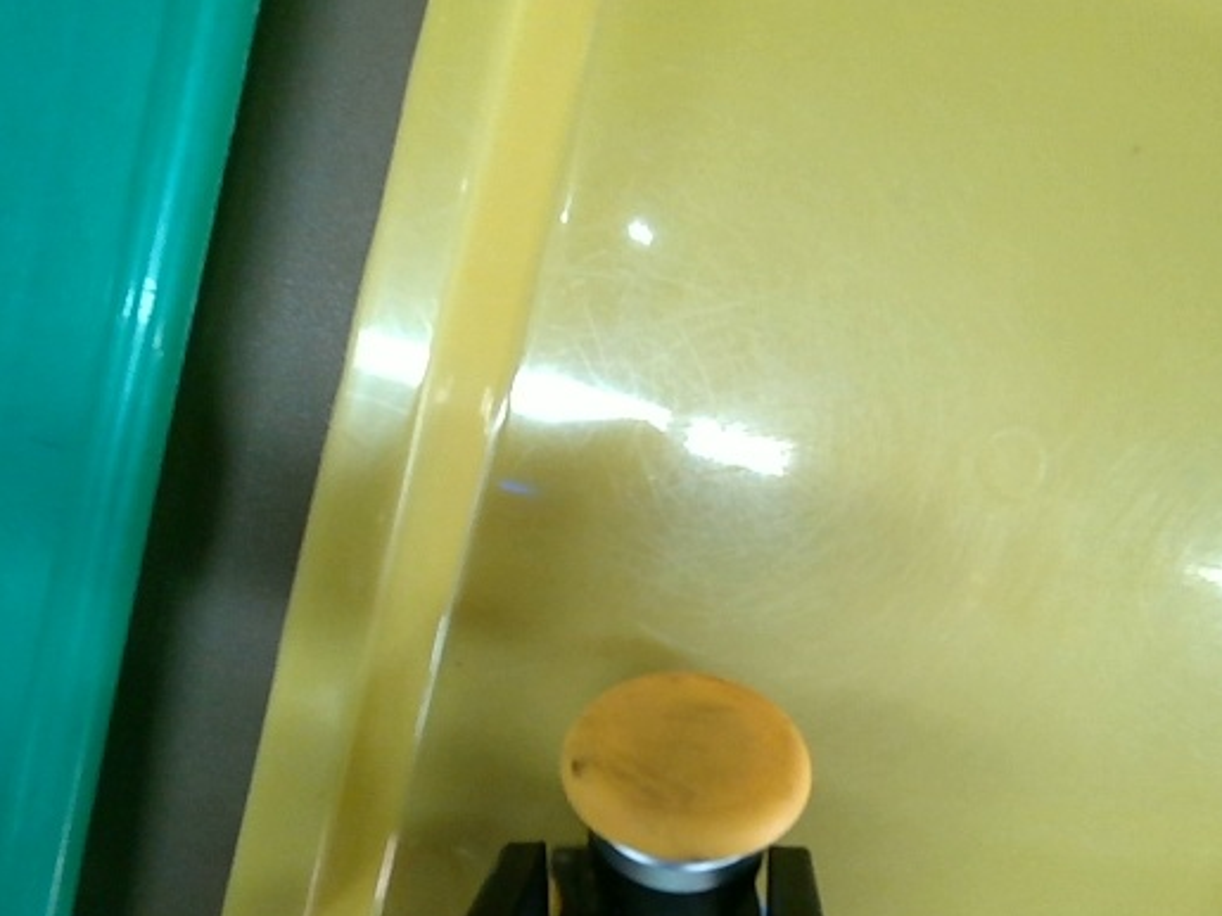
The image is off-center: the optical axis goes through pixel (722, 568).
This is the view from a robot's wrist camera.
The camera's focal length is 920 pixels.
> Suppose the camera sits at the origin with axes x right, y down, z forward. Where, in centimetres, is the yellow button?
(-0.6, 3.1, 14.4)
